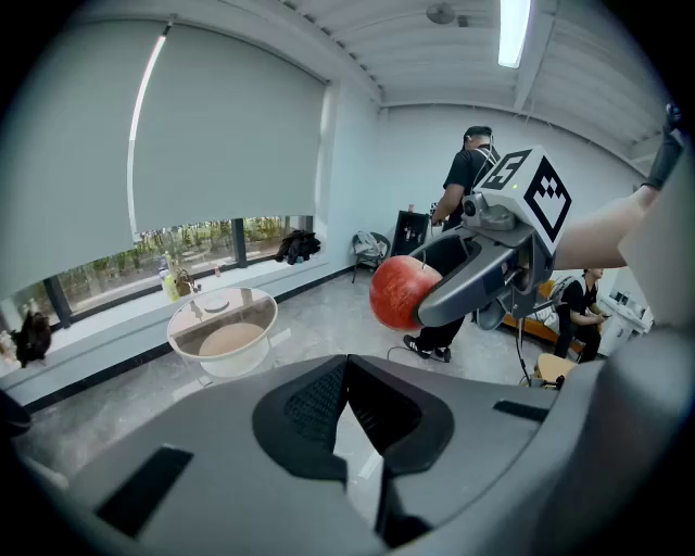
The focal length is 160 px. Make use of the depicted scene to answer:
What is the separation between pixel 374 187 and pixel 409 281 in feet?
9.39

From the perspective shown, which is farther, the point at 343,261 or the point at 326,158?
the point at 343,261

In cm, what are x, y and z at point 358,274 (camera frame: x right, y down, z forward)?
(18.9, -5.1, 278.4)

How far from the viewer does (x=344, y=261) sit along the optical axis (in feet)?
8.65

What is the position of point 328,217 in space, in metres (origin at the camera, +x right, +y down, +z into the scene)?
(-0.248, -0.765, 2.023)

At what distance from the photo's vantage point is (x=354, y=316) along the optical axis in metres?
1.73

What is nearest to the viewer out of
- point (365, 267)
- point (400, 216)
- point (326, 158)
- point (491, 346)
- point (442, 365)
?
point (442, 365)

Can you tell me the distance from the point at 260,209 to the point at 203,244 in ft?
2.19

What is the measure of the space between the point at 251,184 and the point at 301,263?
99.5cm

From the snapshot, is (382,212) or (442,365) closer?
(442,365)

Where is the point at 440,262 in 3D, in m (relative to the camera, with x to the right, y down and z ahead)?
(0.117, -0.019, 0.191)

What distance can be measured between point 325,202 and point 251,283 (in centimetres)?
132.0

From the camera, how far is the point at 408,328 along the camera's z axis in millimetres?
140

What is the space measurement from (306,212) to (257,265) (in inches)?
35.15

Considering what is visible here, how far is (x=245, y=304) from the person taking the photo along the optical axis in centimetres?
93.9

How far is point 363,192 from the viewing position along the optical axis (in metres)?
2.43

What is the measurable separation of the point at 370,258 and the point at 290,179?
156.5 cm

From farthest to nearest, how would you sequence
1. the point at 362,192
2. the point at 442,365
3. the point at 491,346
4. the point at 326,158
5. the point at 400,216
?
the point at 362,192, the point at 400,216, the point at 326,158, the point at 491,346, the point at 442,365

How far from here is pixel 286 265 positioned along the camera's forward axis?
1.77 metres

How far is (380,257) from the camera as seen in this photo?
2442mm

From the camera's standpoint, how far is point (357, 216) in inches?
99.35

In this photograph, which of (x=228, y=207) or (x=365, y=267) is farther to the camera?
(x=365, y=267)

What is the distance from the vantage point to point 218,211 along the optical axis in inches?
45.30
